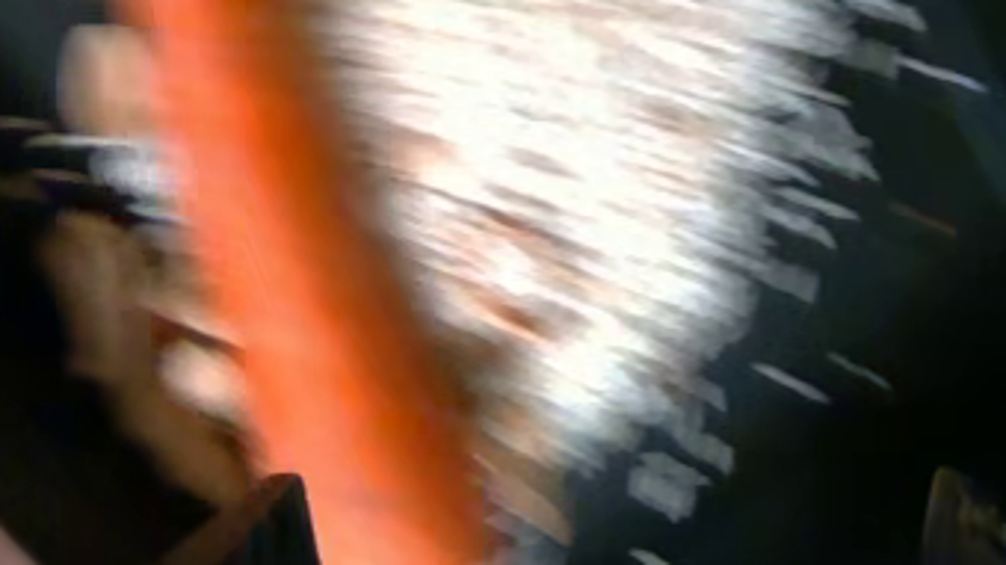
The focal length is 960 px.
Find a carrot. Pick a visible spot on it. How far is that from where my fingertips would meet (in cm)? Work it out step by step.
Where the fingertips would meet: pixel (616, 522), depth ~ 9.5 cm
Carrot: pixel (359, 418), depth ~ 15.9 cm
Forward = object depth - fingertip depth = 15.9 - 9.5 = 6.4 cm
Right of the fingertips ~ -4.3 cm
Down from the fingertips ~ 0.5 cm
Distance = sqrt(forward**2 + right**2 + down**2) = sqrt(6.4**2 + (-4.3)**2 + 0.5**2) = 7.7 cm
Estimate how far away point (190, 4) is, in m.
0.150
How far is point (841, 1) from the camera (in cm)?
19.0
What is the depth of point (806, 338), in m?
0.203
